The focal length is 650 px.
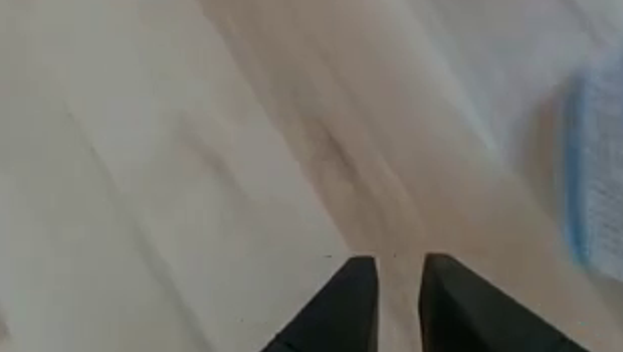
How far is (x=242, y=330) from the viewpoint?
0.536ft

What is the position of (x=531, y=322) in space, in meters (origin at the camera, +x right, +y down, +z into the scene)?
(0.027, 0.018, 0.078)

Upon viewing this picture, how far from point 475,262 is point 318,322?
0.283 feet

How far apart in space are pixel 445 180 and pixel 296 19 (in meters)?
0.055

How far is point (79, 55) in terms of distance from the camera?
6.82 inches

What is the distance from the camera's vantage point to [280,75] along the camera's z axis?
165mm

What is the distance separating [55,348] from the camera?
0.171 m

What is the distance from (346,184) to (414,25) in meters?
0.043

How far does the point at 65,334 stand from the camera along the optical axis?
0.170 metres

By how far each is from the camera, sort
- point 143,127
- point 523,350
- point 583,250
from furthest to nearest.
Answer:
point 143,127 → point 583,250 → point 523,350

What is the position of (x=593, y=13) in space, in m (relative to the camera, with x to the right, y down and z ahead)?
(0.068, -0.039, 0.154)

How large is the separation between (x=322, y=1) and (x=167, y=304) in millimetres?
86

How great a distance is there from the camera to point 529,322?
7.8 cm

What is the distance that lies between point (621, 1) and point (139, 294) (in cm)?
13.9

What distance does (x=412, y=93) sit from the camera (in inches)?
6.28

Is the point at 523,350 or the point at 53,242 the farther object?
the point at 53,242

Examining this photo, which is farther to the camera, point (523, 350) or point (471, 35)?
point (471, 35)

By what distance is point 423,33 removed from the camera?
0.160 m

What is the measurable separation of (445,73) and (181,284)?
84 mm

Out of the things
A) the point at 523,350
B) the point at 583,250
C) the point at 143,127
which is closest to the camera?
the point at 523,350

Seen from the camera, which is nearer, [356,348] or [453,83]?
[356,348]

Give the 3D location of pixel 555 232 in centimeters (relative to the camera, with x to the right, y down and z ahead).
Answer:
(5.8, 1.3, 15.3)

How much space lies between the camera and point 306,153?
163mm
